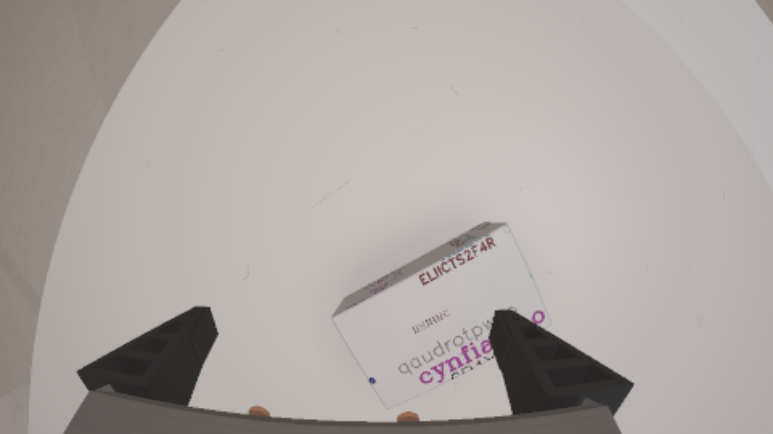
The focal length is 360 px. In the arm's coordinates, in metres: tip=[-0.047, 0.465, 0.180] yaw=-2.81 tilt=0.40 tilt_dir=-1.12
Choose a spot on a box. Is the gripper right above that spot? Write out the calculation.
Box: pixel (437, 312)
Spot straight below the gripper: (369, 278)
Offset right in the picture ≈ 0.038 m
Offset up in the picture ≈ -0.008 m
Picture right, in the arm's axes = (cos(yaw), sin(yaw)) = (cos(-2.81), sin(-2.81)) = (-0.946, -0.326)
Picture up, in the arm's axes = (-sin(yaw), cos(yaw)) = (0.326, -0.946)
Move = offset right × picture right + offset up × picture up = 0.038 × (-0.946, -0.326) + (-0.008) × (0.326, -0.946) = (-0.039, -0.005) m
Goal = tip + move = (-0.047, 0.465) + (-0.039, -0.005) = (-0.086, 0.460) m
Distance to move = √((-0.039)² + (-0.005)²) = 0.039 m
Lined up (within 0.02 m)? 0.039 ≥ 0.02, so no
